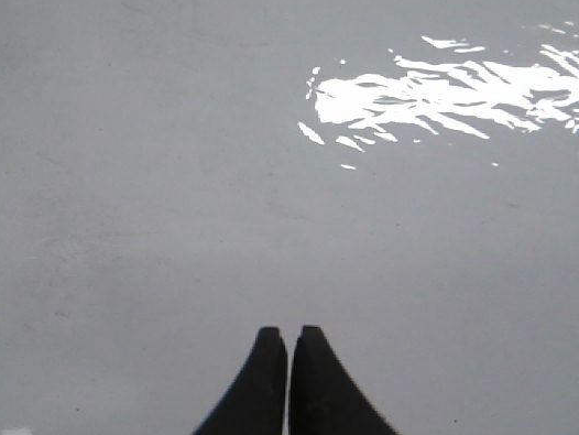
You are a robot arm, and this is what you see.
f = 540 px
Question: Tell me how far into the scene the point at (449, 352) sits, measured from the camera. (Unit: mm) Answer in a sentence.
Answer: From the lens, the point at (449, 352) is about 190 millimeters away.

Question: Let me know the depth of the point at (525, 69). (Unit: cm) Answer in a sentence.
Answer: The estimated depth of the point at (525, 69) from the camera is 21.4 centimeters.

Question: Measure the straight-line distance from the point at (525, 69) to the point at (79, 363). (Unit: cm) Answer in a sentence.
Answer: The straight-line distance between the point at (525, 69) and the point at (79, 363) is 19.9 centimeters.

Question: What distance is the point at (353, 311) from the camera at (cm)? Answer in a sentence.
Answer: From the lens, the point at (353, 311) is about 19.4 centimeters away.

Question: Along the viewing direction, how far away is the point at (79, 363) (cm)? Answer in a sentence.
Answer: Seen from the camera, the point at (79, 363) lies at a depth of 19.1 centimeters.

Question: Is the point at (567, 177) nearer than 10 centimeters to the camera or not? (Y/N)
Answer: N

